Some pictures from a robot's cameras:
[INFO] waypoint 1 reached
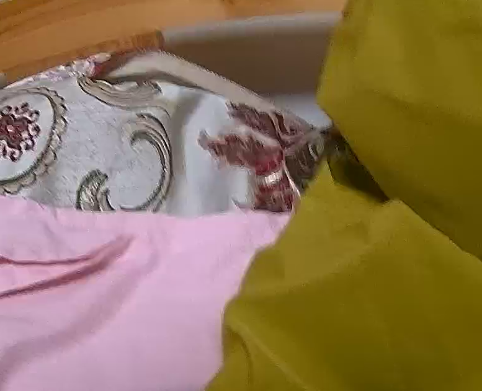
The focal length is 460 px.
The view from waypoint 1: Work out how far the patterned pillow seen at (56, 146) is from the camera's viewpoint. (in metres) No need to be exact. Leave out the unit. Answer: 0.25
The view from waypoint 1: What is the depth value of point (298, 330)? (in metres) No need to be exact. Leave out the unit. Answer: 0.14
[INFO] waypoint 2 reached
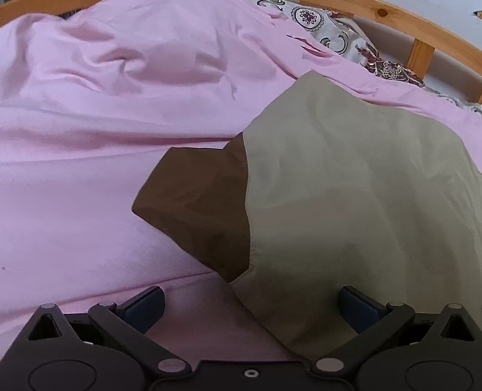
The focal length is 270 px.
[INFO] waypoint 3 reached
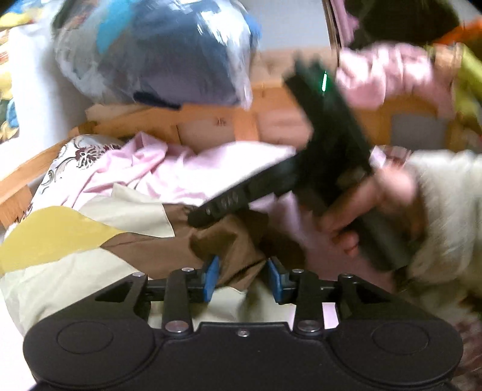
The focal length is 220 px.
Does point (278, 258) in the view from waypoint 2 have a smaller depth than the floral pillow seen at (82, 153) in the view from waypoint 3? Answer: yes
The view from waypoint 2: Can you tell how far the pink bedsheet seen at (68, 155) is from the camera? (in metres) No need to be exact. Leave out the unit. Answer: 0.18
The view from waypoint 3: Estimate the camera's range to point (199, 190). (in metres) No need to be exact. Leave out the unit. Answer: 0.36
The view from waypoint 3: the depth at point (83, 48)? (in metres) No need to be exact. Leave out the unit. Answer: 0.30
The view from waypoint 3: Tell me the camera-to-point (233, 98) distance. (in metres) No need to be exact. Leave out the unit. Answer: 0.33
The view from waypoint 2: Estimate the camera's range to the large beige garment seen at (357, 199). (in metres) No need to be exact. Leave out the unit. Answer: 0.20
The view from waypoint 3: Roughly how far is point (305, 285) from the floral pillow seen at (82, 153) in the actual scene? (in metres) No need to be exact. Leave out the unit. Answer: 0.53
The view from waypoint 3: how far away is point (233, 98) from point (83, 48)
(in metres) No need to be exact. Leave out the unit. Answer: 0.38
